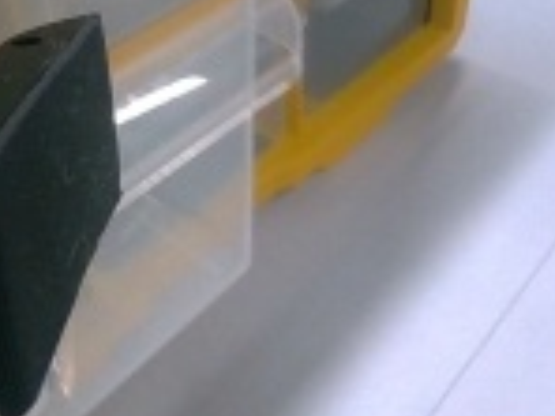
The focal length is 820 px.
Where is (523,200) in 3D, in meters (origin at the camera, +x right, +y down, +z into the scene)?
(0.116, -0.004, 0.379)

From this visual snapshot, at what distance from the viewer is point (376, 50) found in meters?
0.411

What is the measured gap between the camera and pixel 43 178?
3.63 inches

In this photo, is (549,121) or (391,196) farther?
(549,121)

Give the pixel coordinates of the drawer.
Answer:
(170, 69)

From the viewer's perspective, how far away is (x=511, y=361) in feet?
1.045

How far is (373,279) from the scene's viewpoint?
1.143 ft

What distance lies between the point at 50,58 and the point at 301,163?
0.913 feet

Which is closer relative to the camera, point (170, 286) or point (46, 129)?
point (46, 129)

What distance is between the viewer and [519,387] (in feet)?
1.016

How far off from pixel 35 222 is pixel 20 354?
0.014 meters

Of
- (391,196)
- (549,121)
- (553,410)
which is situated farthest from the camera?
(549,121)

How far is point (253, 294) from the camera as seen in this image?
1.130 ft

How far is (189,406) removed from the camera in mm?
309

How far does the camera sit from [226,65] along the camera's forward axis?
144mm

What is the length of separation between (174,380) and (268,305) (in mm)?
49

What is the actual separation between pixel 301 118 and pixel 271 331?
100mm

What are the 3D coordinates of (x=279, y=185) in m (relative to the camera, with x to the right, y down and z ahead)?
(0.001, -0.011, 0.370)
